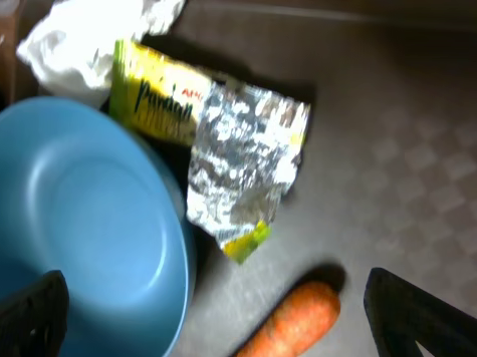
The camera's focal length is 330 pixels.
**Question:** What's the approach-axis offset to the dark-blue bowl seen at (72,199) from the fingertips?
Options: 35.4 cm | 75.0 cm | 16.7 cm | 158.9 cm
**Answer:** 16.7 cm

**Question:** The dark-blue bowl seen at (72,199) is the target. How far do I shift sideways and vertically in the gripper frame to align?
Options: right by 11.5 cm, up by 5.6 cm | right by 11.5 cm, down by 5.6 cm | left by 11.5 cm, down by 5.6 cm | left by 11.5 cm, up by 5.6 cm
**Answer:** left by 11.5 cm, down by 5.6 cm

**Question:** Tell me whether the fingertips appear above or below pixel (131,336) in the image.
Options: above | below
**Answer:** above

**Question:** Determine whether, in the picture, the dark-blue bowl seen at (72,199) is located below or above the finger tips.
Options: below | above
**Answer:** above

